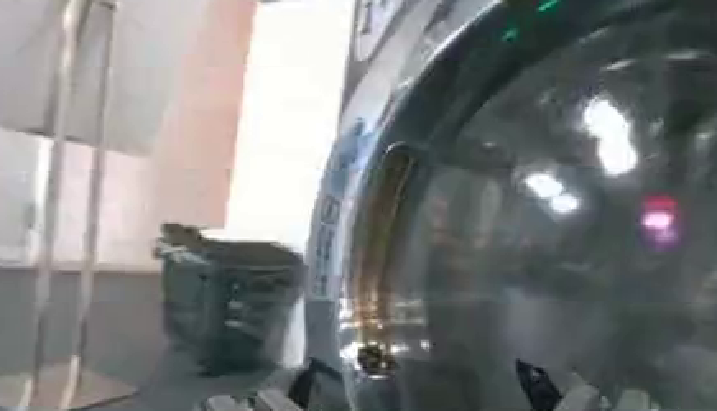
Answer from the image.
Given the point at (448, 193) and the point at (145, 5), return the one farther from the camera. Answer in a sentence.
Of the point at (448, 193) and the point at (145, 5), the more distant from the viewpoint is the point at (145, 5).
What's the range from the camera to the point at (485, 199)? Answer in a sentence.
The distance between the camera and the point at (485, 199) comes out to 47.2cm.
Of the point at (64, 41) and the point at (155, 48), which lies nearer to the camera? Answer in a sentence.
Of the point at (64, 41) and the point at (155, 48), the camera is closer to the point at (64, 41).
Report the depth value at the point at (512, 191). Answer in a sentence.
The camera depth at the point at (512, 191) is 46.1cm.
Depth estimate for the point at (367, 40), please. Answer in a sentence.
The range from the camera to the point at (367, 40) is 56.0cm.
